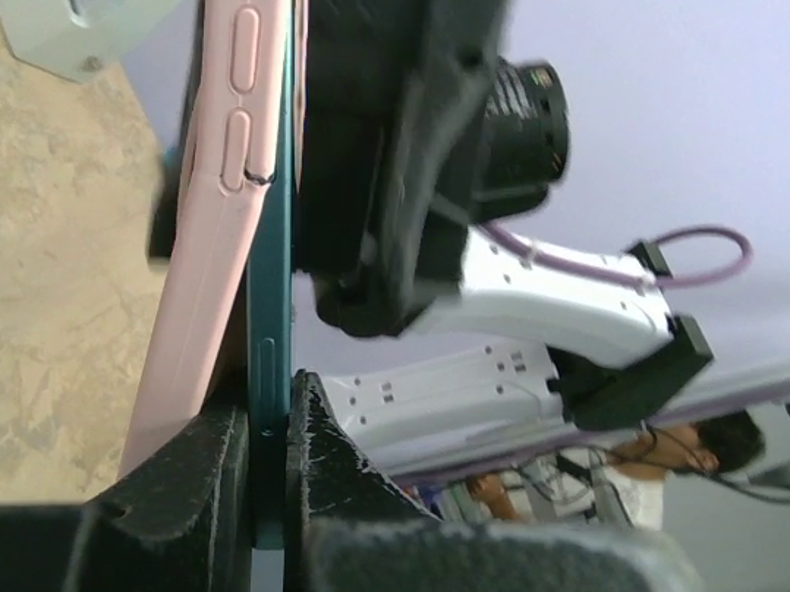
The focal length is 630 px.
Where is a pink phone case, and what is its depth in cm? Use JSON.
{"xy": [213, 239], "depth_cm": 10.1}
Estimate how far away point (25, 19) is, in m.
0.555
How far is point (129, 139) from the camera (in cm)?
70.1
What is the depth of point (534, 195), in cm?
31.3
